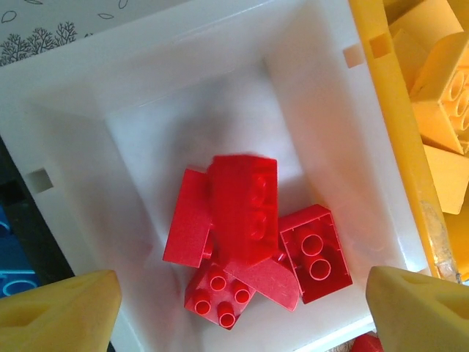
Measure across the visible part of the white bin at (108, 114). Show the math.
Physical size ≈ 12.0 cm
Opposite edges: (55, 237), (387, 135)
Apparent size = √((387 − 55)² + (237 − 135)²) = 347 px
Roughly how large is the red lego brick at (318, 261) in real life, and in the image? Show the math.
Physical size ≈ 5.1 cm
Opposite edges: (300, 210), (329, 292)
Apparent size = √((329 − 300)² + (292 − 210)²) = 87 px
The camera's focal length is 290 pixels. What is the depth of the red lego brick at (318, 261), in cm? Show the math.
Depth = focal length × physical size / apparent size = 290 × 5.1 / 87 = 17.0 cm
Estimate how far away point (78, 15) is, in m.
0.155
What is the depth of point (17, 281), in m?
0.130
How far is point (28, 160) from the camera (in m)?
0.089
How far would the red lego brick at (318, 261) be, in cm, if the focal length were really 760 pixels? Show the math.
Depth = focal length × physical size / apparent size = 760 × 5.1 / 87 = 44.6 cm
